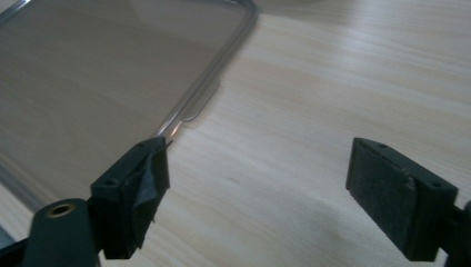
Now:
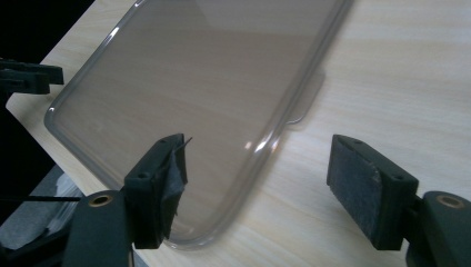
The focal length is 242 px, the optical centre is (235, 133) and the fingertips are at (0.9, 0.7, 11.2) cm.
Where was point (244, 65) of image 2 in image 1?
[153, 64]
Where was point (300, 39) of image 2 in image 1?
[206, 50]
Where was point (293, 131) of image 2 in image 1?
[186, 128]
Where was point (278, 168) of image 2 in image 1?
[170, 159]
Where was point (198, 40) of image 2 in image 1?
[114, 34]
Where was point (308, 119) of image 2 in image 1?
[200, 119]
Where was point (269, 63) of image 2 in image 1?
[175, 67]
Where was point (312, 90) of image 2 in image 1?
[207, 95]
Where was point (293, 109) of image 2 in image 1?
[190, 109]
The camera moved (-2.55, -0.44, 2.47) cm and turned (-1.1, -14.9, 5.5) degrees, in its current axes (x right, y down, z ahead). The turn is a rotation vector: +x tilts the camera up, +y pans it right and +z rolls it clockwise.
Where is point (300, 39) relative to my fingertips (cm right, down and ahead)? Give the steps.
Same point in image 1: (206, 50)
Lens distortion: small
Without the rotation = (206, 50) rotated by (1.1, 14.9, -5.5) degrees = (261, 45)
Parallax in x = 261 - 300 = -39 px
Pixels from centre = 261 - 235 = 26 px
Depth = (focal length * move right - pixels from centre * move ahead) / parallax = (242 * (-2.55) - 26 * 2.47) / (-39) = (-617.1 - 64.22) / (-39) = -681.32 / (-39) = 17.5 cm
Right of the camera = (x - centre x) * depth / focal length = (300 - 235) * 17.5 / 242 = 4.7 cm
Down from the camera = (y - centre y) * depth / focal length = (39 - 133) * 17.5 / 242 = -6.8 cm
Offset = (right, down, depth) - fingertips = (4.7, -6.8, 17.5) - (0.9, 0.7, 11.2) = (3.8, -7.5, 6.3) cm
Would closing now pinch that exact spot? no
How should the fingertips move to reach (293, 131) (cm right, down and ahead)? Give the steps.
Same point in image 1: (186, 128)
Lens distortion: small
Without the rotation = (186, 128) rotated by (1.1, 14.9, -5.5) degrees = (249, 125)
Parallax in x = 249 - 293 = -44 px
Pixels from centre = 249 - 235 = 14 px
Depth = (focal length * move right - pixels from centre * move ahead) / parallax = (242 * (-2.55) - 14 * 2.47) / (-44) = (-617.1 - 34.58) / (-44) = -651.68 / (-44) = 14.8 cm
Right of the camera = (x - centre x) * depth / focal length = (293 - 235) * 14.8 / 242 = 3.5 cm
Down from the camera = (y - centre y) * depth / focal length = (131 - 133) * 14.8 / 242 = -0.1 cm
Offset = (right, down, depth) - fingertips = (3.5, -0.1, 14.8) - (0.9, 0.7, 11.2) = (2.6, -0.8, 3.6) cm
Would closing now pinch that exact spot? no
